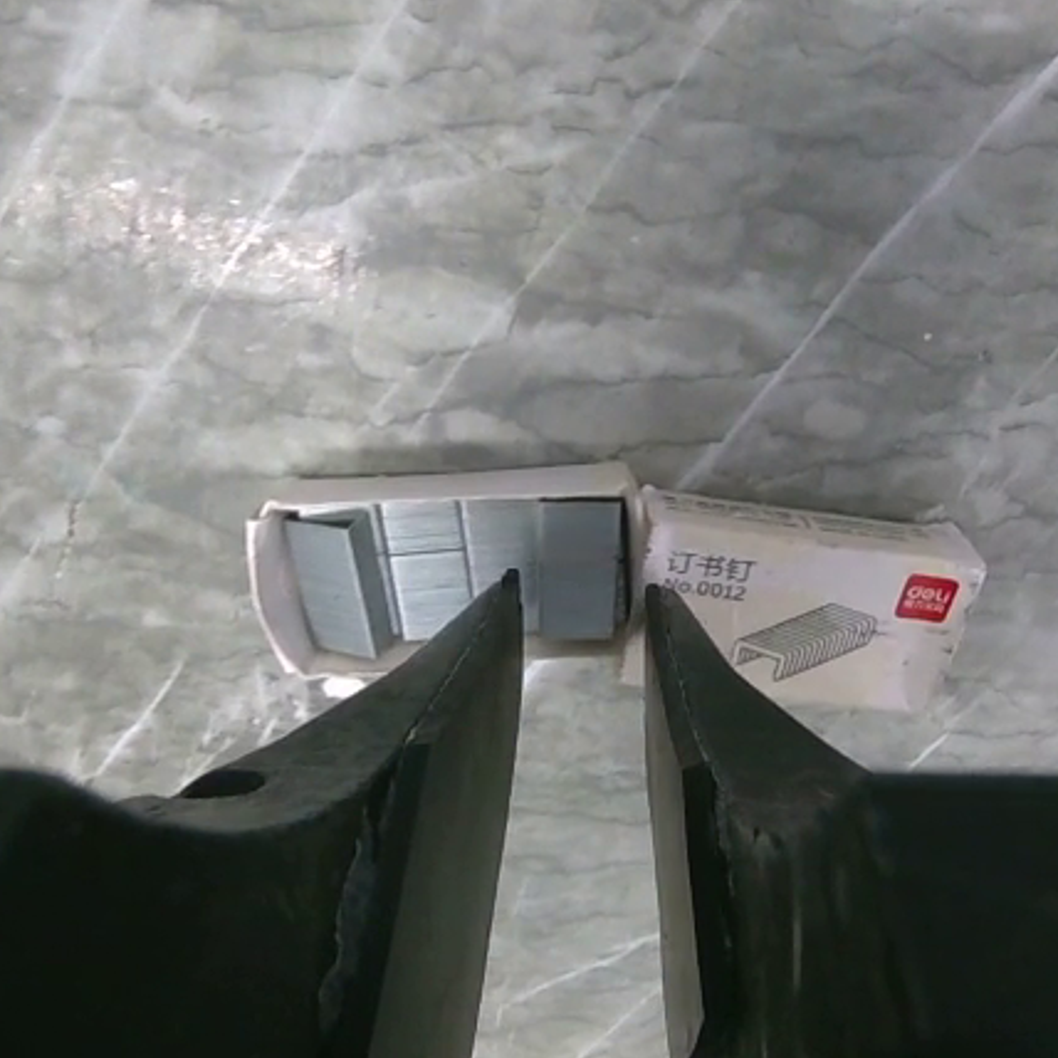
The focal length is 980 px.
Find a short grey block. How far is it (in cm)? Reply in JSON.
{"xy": [334, 557], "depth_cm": 15.3}
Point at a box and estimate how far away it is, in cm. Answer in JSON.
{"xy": [829, 606], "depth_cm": 15.3}
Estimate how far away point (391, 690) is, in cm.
9.9
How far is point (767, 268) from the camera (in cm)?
14.5
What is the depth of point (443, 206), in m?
0.139
